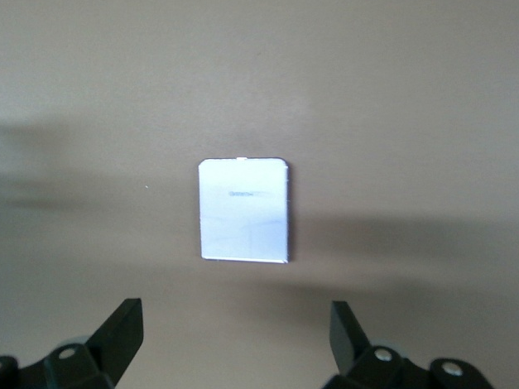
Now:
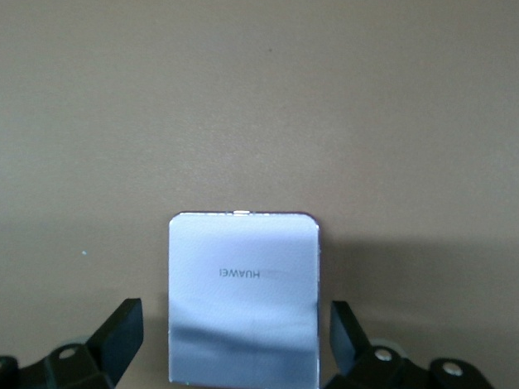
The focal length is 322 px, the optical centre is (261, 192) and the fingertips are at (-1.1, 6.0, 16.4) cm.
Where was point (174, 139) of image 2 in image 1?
[199, 114]
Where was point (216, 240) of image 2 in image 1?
[226, 174]
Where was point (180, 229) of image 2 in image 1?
[205, 168]
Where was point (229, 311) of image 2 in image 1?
[236, 216]
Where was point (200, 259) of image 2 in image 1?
[218, 186]
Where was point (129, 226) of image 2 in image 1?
[173, 169]
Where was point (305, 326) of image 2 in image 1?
[279, 224]
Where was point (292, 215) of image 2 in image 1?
[271, 159]
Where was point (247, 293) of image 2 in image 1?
[245, 205]
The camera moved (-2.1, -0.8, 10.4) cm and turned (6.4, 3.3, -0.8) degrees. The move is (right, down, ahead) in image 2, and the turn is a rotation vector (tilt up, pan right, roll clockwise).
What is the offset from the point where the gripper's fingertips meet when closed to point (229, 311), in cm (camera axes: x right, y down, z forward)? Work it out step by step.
In image 1: (236, 216)
Lens distortion: small
Without the rotation = (236, 216) rotated by (-6.4, -3.3, 0.8) degrees = (216, 252)
Parallax in y = 252 − 311 = -59 px
Pixels from centre = 252 − 192 = 60 px
Depth = (focal length × move down − pixels from centre × move ahead) / parallax = (322 × (-0.8) − 60 × 10.4) / (-59) = (-257.6 − 624) / (-59) = -881.6 / (-59) = 14.9 cm
Right of the camera = (x − centre x) × depth / focal length = (229 − 261) × 14.9 / 322 = -1.5 cm
Down from the camera = (y − centre y) × depth / focal length = (311 − 192) × 14.9 / 322 = 5.5 cm
From the fingertips = (right, down, depth) − fingertips = (-1.5, 5.5, 14.9) − (-1.1, 6.0, 16.4) = (-0.4, -0.5, -1.5) cm
Would the fingertips close on that exact spot? yes
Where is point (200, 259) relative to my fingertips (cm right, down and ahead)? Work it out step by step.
In image 1: (218, 186)
Lens distortion: small
Without the rotation = (218, 186) rotated by (-6.4, -3.3, 0.8) degrees = (199, 221)
Parallax in y = 221 − 259 = -38 px
Pixels from centre = 221 − 192 = 29 px
Depth = (focal length × move down − pixels from centre × move ahead) / parallax = (322 × (-0.8) − 29 × 10.4) / (-38) = (-257.6 − 301.6) / (-38) = -559.2 / (-38) = 14.7 cm
Right of the camera = (x − centre x) × depth / focal length = (200 − 261) × 14.7 / 322 = -2.8 cm
Down from the camera = (y − centre y) × depth / focal length = (259 − 192) × 14.7 / 322 = 3.1 cm
From the fingertips = (right, down, depth) − fingertips = (-2.8, 3.1, 14.7) − (-1.1, 6.0, 16.4) = (-1.7, -2.9, -1.7) cm
Would the fingertips close on that exact spot? no
